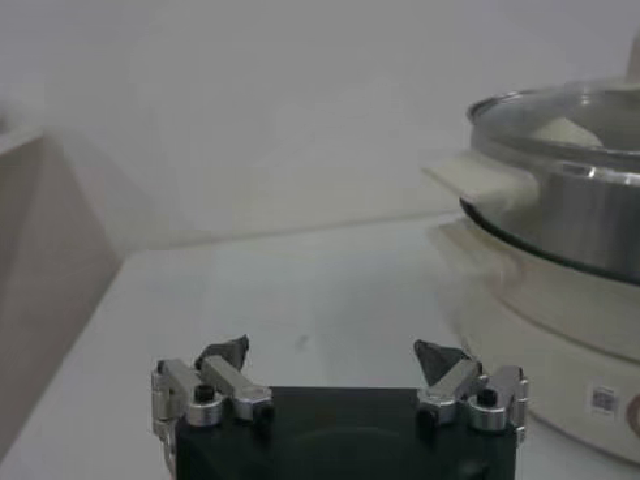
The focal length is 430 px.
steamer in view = true
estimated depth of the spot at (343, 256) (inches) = 23.5
